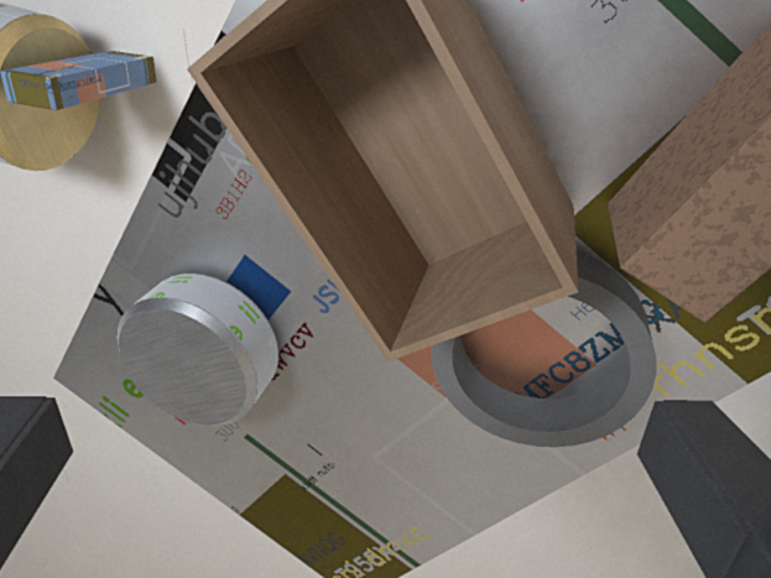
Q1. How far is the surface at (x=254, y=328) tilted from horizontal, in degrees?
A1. 90°

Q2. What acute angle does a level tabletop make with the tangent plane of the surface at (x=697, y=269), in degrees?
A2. 0°

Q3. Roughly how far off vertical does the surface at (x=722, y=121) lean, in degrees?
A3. 0°

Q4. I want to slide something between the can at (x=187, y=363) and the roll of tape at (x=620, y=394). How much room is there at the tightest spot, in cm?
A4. 9.4 centimetres

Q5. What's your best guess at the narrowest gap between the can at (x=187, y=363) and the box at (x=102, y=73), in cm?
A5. 9.9 centimetres

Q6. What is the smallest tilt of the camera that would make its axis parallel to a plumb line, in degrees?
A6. 34°

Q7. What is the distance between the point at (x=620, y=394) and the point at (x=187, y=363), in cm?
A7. 21.4 centimetres

